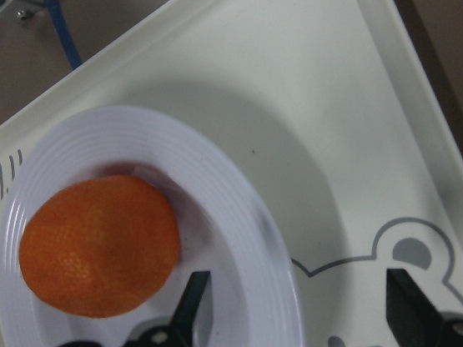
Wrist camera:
**In this picture, the orange is left of the gripper or right? Tell me briefly.**
For the orange, it's left.

**offset fingertips→the plate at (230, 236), gripper frame, all three axes
I need it in cm. Tell me briefly.**
Approximately 3.2 centimetres left, 0.7 centimetres up and 4.2 centimetres forward.

**How much farther forward along the gripper's pointing direction is the orange than the fingertips? I need it in cm. Tell me briefly.**
Estimated 2.1 centimetres.

**Report the orange's offset above or below the gripper's aim line in the tool frame. I need it in cm. Tell me briefly.**
0.7 centimetres up in the tool frame.

